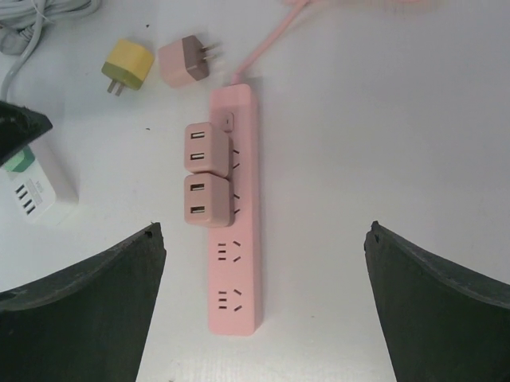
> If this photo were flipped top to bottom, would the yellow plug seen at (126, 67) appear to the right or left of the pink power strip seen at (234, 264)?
left
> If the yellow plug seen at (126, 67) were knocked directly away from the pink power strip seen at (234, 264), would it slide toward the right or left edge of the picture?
left
